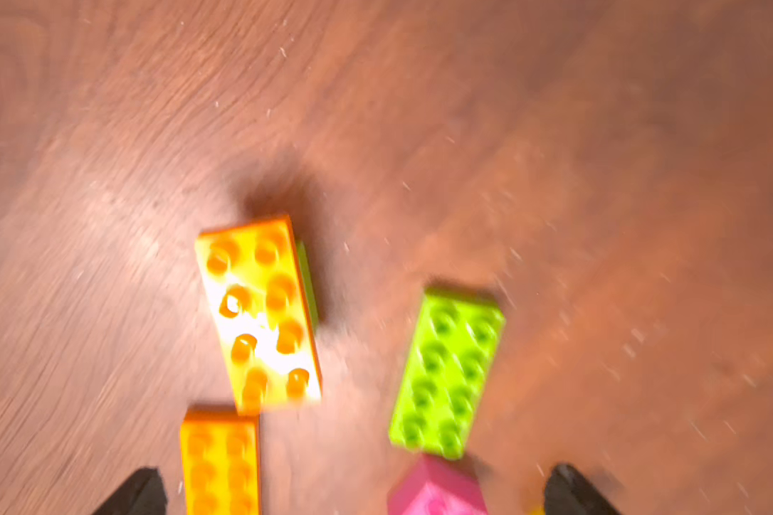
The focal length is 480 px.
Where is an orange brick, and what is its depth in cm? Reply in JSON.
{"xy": [221, 467], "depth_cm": 20.4}
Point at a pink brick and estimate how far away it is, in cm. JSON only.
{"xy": [439, 514], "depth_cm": 20.1}
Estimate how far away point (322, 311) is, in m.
0.20
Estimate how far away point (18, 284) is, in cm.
19.4
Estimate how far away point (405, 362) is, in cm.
20.3
